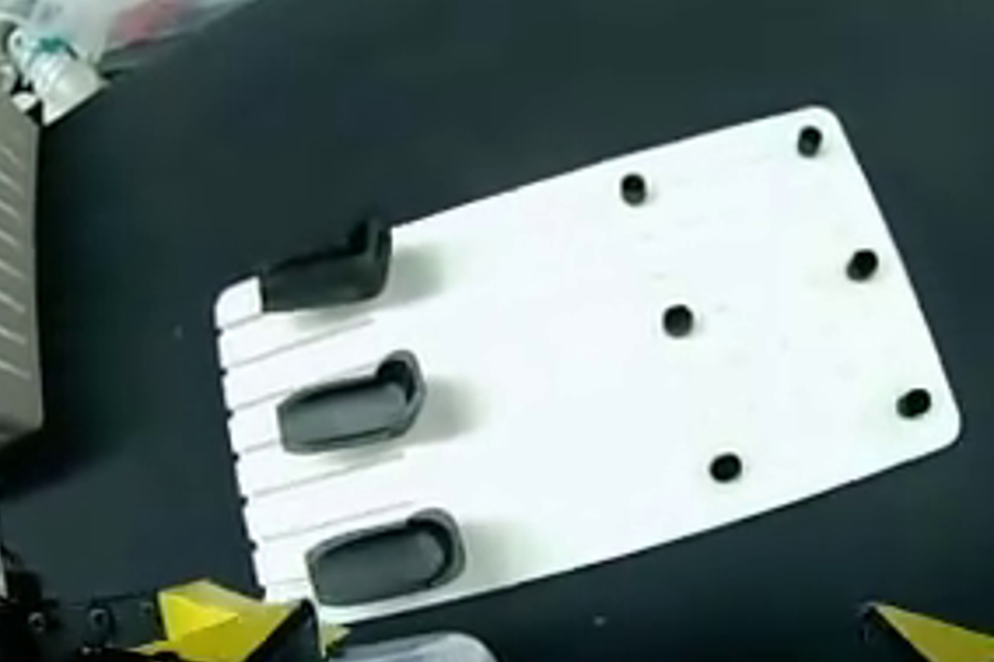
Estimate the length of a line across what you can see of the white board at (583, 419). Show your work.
Actual size: about 15.9 cm
Edge pixels: (512, 194), (627, 555)
Size in pixels = sqrt((627 - 512)^2 + (555 - 194)^2) = 379 px
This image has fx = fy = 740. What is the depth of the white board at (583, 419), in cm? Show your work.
Distance from the camera = focal length * actual size / size in pixels = 740 * 15.9 / 379 = 31.0 cm
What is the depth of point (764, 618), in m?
0.270
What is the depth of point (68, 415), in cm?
32.5
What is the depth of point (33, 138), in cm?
37.3
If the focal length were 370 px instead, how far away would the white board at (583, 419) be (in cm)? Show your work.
Distance from the camera = focal length * actual size / size in pixels = 370 * 15.9 / 379 = 15.5 cm
